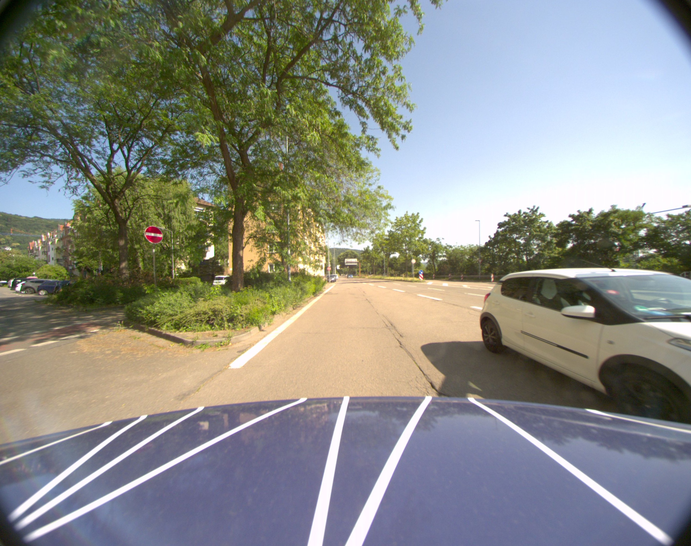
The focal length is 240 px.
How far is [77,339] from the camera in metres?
6.45

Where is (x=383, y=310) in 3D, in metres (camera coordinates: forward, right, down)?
(10.72, 1.60, 1.52)

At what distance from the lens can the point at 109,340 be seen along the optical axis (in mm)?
6425

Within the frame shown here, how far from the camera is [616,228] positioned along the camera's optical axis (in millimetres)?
23116

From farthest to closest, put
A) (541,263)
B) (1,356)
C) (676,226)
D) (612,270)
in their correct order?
(541,263)
(612,270)
(676,226)
(1,356)

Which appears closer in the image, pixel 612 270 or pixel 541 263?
pixel 612 270

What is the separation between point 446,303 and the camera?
12265 millimetres

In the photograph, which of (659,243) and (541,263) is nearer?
(659,243)

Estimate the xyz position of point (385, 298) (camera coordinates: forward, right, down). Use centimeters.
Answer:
(1524, 240, 143)

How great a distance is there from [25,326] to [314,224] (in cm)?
1061

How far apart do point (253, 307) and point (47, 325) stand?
7.81 m

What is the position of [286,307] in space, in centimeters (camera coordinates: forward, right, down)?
(933, -231, 123)

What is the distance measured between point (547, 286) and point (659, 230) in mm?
27595

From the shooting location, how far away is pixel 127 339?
639cm

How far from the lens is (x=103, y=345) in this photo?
5.93 m

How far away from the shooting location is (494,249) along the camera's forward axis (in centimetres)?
3958

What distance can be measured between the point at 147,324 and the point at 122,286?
31.2ft

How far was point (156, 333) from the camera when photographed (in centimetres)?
636

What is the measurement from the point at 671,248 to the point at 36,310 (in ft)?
140

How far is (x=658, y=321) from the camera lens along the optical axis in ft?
10.0

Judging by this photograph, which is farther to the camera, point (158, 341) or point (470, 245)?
point (470, 245)

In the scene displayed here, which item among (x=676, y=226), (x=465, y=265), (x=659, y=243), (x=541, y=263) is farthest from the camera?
(x=465, y=265)

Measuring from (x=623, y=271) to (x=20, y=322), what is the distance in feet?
131
